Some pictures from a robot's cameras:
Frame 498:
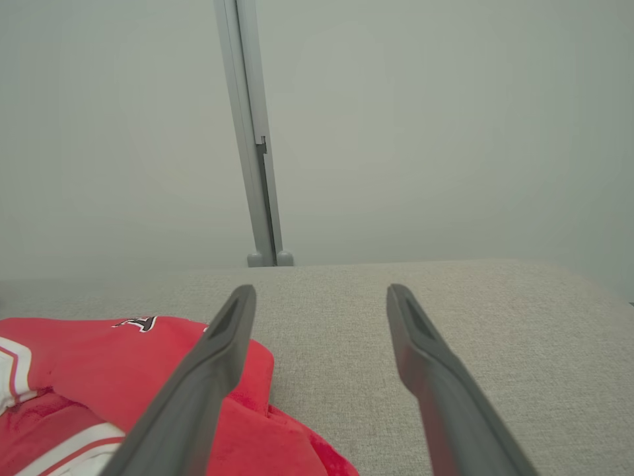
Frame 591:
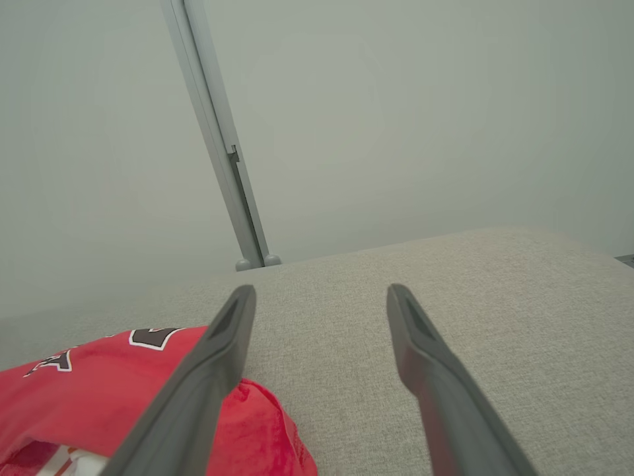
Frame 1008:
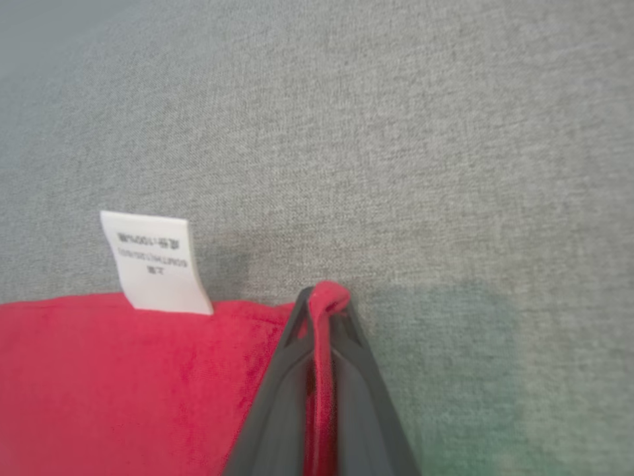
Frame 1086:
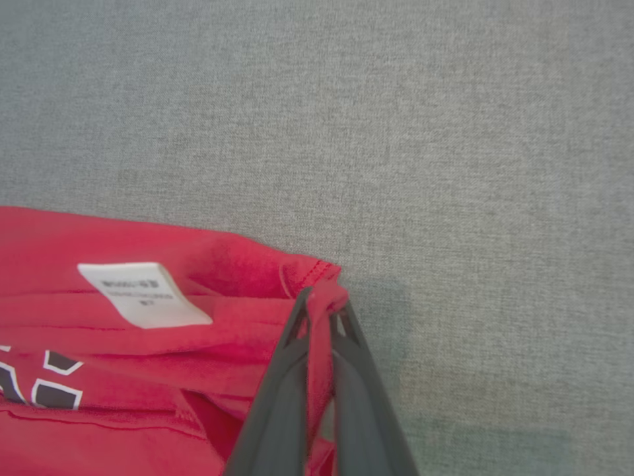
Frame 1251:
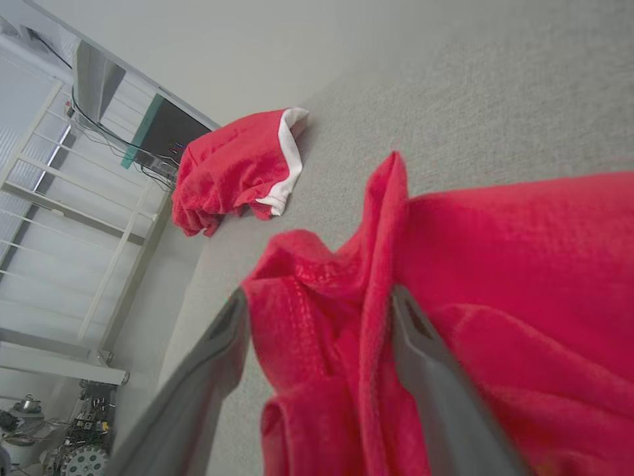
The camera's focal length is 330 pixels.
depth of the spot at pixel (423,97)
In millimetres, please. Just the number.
220
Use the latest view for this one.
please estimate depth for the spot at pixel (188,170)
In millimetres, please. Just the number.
448
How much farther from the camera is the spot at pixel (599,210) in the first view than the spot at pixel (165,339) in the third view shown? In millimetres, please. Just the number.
592
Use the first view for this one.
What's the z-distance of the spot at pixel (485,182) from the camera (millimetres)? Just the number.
691
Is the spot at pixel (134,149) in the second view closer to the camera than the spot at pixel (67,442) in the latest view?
Yes
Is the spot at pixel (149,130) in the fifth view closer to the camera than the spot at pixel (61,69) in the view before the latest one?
No
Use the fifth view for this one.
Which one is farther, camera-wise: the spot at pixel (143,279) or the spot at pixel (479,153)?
spot at pixel (143,279)
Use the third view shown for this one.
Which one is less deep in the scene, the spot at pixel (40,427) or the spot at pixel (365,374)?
spot at pixel (365,374)
